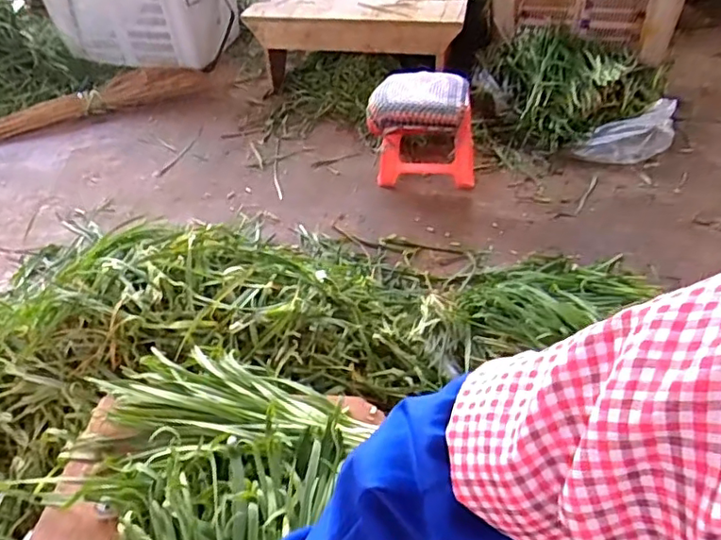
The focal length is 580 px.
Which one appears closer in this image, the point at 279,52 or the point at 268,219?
the point at 268,219

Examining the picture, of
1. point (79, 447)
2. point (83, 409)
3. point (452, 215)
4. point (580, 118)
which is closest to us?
point (79, 447)

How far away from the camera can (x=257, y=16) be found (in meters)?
1.86

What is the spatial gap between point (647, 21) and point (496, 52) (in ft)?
1.45

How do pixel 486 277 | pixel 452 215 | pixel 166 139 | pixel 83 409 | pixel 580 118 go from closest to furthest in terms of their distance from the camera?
pixel 83 409 < pixel 486 277 < pixel 452 215 < pixel 580 118 < pixel 166 139

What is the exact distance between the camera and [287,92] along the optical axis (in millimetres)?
2002

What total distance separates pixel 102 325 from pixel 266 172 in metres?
0.85

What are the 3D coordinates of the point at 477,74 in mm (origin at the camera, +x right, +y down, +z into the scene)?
(365, -608, 1818)

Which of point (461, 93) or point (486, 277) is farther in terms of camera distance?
point (461, 93)

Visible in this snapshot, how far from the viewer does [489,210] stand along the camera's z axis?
1.46 metres

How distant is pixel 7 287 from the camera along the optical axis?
1360 millimetres

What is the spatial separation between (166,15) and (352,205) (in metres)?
1.09

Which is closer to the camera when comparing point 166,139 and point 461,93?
point 461,93

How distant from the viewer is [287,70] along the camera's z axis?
6.794 ft

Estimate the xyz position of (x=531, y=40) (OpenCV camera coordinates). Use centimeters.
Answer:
(52.9, -71.0, 180.8)

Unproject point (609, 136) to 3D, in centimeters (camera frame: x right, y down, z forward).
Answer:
(66.7, -35.8, 157.0)

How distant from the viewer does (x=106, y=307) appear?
3.030 ft

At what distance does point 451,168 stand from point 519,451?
129.9 cm

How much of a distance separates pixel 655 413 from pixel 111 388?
67.5cm

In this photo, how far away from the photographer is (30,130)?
191.1 cm

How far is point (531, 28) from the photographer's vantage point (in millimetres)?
1834

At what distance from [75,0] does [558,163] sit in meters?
1.75

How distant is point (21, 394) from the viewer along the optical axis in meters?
0.95
